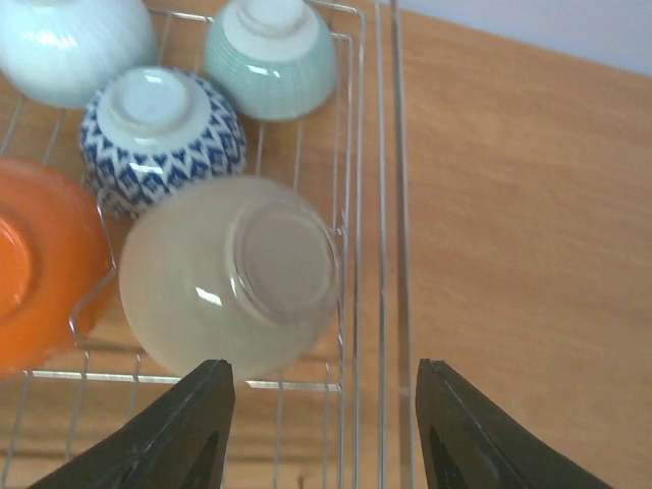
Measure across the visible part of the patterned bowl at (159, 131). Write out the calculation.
True size ~ 9.9 cm
Opposite edges: (86, 163), (228, 103)
Size in pixels = sqrt((228 - 86)**2 + (163 - 103)**2) = 154 px
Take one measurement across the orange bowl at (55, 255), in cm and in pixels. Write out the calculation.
True size ~ 9.5 cm
Opposite edges: (55, 170), (55, 352)
Size in pixels = 352 - 170 = 182 px
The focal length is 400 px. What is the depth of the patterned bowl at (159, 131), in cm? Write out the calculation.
Distance from the camera = focal length * true size / size in pixels = 400 * 9.9 / 154 = 25.7 cm
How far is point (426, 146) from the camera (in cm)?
36.4
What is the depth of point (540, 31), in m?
0.42
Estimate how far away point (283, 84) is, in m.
0.30
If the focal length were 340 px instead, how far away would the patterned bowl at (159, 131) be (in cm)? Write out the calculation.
Distance from the camera = focal length * true size / size in pixels = 340 * 9.9 / 154 = 21.9 cm
